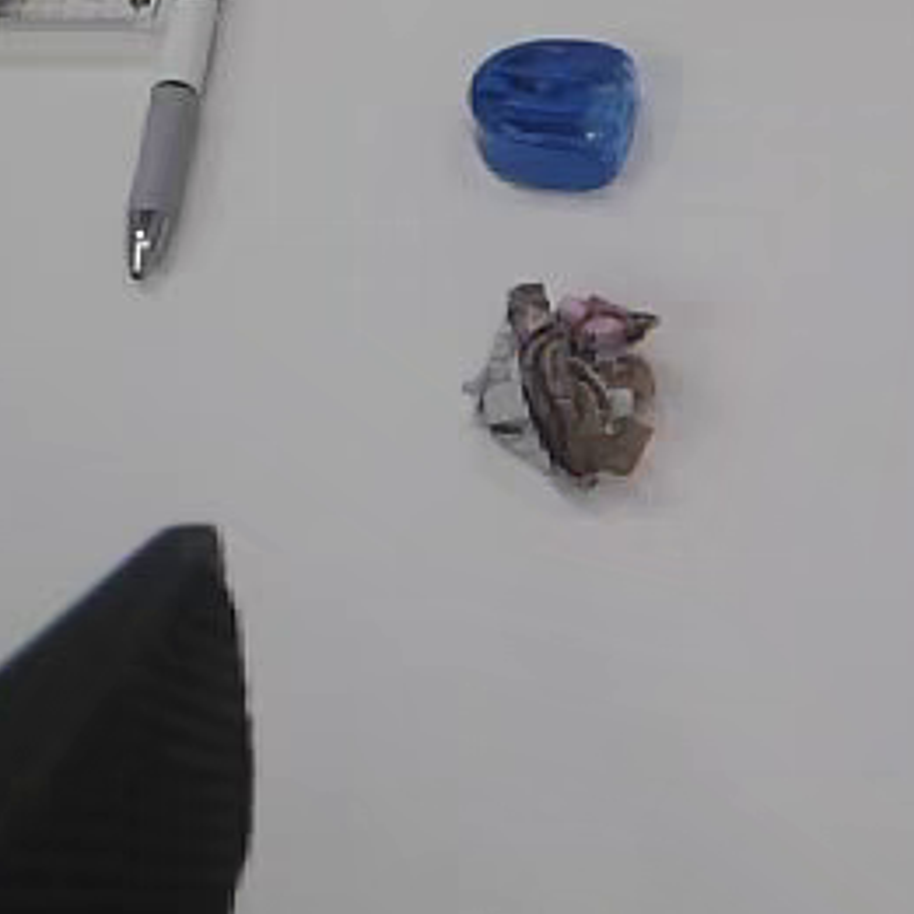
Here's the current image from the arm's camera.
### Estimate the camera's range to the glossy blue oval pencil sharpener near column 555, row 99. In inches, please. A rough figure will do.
17 in

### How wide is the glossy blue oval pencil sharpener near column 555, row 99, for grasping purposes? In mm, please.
39 mm

